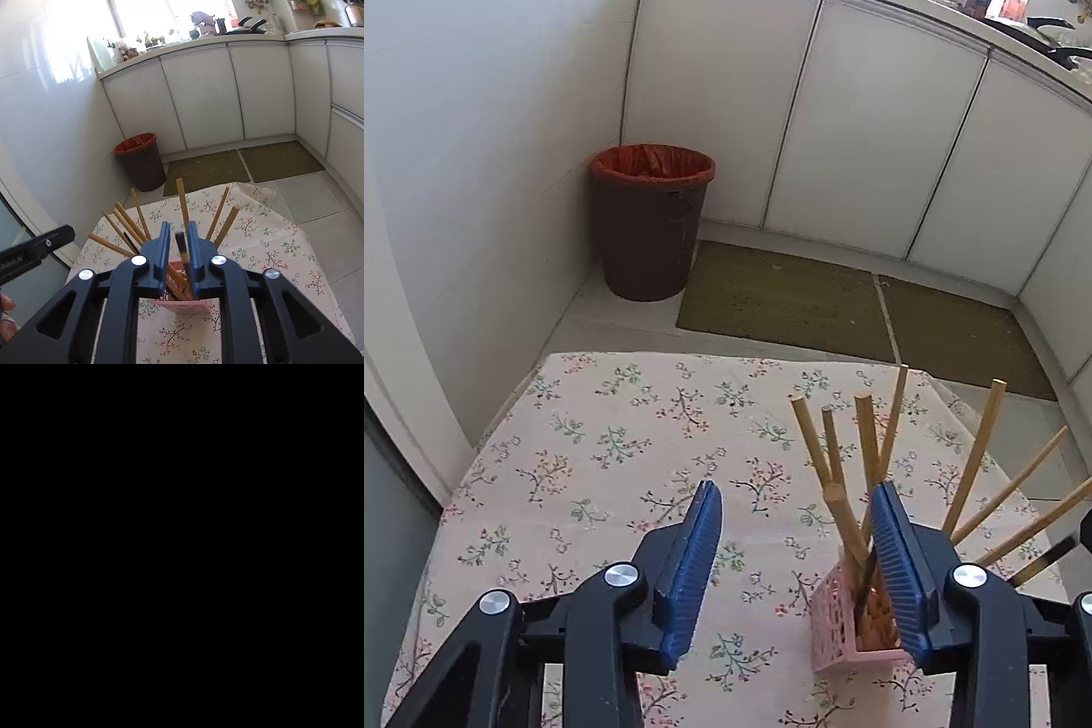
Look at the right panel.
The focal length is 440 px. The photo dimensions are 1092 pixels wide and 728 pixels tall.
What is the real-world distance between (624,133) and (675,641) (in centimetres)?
112.0

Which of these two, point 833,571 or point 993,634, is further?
point 833,571

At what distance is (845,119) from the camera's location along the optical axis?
34.60 inches

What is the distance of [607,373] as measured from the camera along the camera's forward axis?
455 mm

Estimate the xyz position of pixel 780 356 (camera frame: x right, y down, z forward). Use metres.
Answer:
(0.109, -0.016, 0.904)

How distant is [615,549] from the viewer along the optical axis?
12.84 inches

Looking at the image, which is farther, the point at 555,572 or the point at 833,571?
the point at 555,572

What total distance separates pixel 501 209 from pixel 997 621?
2.283ft

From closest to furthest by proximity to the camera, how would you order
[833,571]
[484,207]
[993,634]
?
[993,634], [833,571], [484,207]

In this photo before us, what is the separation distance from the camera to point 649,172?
94.4 cm

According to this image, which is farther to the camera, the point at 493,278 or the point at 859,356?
the point at 859,356

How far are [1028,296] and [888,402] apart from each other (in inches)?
38.26

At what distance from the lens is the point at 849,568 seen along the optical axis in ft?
0.746

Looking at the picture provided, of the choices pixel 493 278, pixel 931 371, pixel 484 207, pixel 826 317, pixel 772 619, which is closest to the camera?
pixel 772 619

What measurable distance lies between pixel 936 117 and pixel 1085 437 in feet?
2.832

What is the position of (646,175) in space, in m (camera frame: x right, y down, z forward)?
(-0.204, -0.440, 0.947)

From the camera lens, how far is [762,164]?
3.259ft

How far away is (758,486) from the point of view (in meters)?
0.384

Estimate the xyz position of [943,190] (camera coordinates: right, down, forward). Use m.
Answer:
(0.535, -0.455, 0.958)

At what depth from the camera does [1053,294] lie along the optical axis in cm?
95.2

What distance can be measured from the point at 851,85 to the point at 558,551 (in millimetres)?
1015

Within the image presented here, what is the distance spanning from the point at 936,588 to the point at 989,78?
1116 mm

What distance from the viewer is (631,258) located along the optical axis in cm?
89.6
